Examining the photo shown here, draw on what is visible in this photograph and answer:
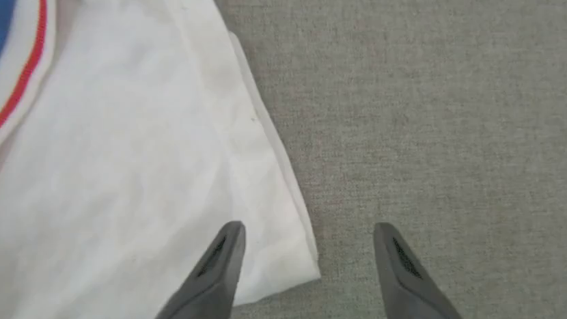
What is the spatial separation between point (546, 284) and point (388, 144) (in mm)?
84

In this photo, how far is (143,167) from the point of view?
126 millimetres

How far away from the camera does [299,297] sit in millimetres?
122

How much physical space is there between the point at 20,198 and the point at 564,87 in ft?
0.764

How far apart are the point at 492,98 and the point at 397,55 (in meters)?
0.047

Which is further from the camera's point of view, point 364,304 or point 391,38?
point 391,38

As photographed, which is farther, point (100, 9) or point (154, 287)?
point (100, 9)

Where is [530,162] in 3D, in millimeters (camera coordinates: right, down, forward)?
(106, 1, 138)

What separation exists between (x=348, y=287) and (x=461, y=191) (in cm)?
6.1

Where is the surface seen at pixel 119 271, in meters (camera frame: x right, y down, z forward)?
(-0.057, 0.039, 0.119)

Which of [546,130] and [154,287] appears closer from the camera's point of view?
[154,287]

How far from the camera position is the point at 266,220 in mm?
123

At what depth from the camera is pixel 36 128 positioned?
131mm

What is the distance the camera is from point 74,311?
0.118 meters

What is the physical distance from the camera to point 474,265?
124mm

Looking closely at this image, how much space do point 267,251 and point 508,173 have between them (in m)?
0.106

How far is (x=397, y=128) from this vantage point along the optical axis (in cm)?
14.1

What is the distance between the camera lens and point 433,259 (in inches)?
4.90

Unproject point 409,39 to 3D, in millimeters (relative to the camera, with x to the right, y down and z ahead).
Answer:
(58, -55, 156)

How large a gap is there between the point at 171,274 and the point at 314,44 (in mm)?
111

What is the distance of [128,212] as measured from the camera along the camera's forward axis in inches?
4.80
